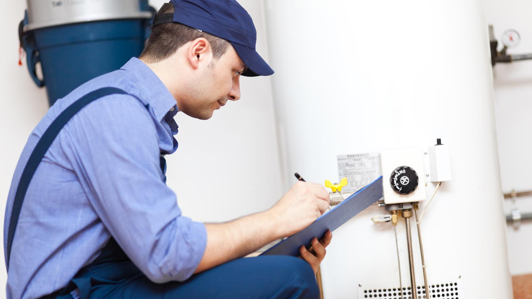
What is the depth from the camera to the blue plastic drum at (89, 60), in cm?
262.7
